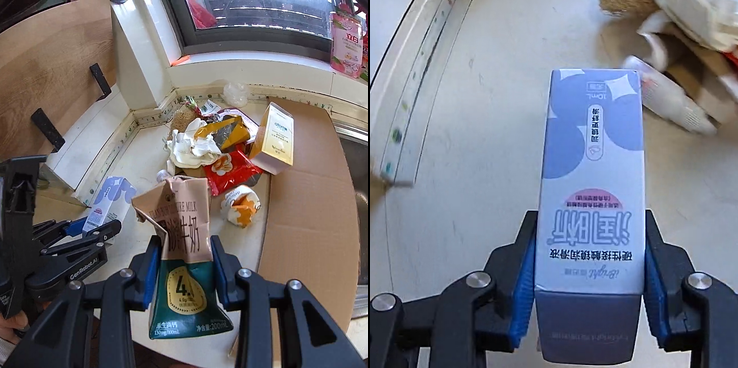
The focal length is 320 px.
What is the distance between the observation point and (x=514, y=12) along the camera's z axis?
26.1cm

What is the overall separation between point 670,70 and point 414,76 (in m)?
0.194

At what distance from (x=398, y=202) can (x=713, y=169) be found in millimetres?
217

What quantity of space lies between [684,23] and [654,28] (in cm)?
2.3

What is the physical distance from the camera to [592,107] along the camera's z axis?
11.6 centimetres

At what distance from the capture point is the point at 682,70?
0.192 m

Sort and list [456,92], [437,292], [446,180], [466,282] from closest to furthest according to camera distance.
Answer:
[466,282]
[437,292]
[446,180]
[456,92]

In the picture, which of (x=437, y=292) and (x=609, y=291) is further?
(x=437, y=292)

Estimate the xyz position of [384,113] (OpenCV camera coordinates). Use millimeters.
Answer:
(-118, -44, 195)

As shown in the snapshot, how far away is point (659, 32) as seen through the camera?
18.8cm

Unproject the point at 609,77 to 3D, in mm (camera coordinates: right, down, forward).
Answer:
(21, -41, 119)

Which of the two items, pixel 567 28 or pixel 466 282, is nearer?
pixel 466 282

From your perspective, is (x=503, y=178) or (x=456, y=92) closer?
(x=503, y=178)

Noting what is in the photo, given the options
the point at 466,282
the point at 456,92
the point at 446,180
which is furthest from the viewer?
the point at 456,92

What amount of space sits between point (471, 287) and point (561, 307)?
3.2 cm

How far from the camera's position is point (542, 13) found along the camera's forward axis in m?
0.256

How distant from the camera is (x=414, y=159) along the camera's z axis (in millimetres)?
216

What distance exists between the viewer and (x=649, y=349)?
164mm

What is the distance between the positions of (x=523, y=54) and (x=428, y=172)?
0.389 feet

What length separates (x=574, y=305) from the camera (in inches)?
3.86

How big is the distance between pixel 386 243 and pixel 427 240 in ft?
0.110

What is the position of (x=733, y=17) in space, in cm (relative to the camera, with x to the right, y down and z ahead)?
(11.2, -10.2, 15.9)

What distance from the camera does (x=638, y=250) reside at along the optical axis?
9.9cm
